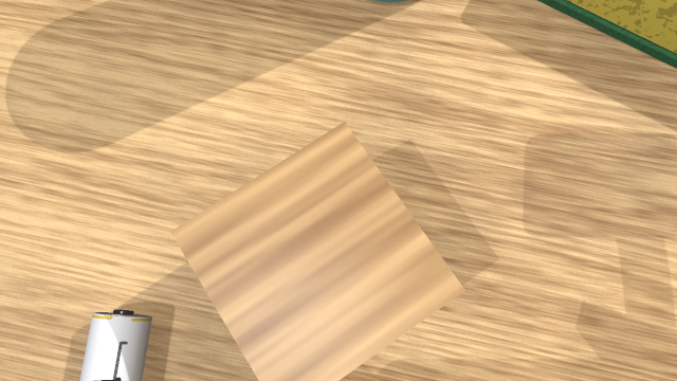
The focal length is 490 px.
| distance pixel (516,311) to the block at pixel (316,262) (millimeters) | 87 |
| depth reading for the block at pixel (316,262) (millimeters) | 122 |
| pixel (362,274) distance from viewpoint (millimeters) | 122 |
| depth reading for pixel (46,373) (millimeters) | 166 |
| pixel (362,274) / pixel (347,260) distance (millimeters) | 5 |
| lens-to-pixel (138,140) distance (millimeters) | 186 |
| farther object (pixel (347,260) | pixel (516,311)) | pixel (516,311) |
